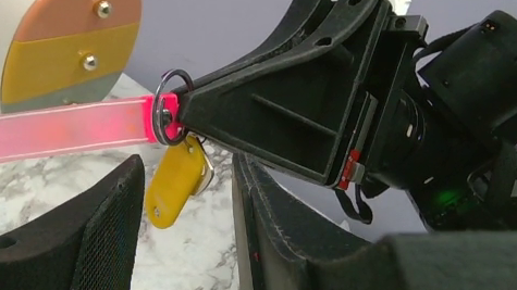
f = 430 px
If the robot picked up the cylinder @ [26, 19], it would carry it to the pink elongated key tag by moving it to the right in the frame.
Horizontal move in the image needed to bring the yellow key to the cylinder: left.
The way the cylinder must go, vertically in the frame, to land at the pink elongated key tag is down.
In image terms, the vertical direction the cylinder must move to reach the yellow key is down.
depth from camera, the yellow key vs the cylinder: closer
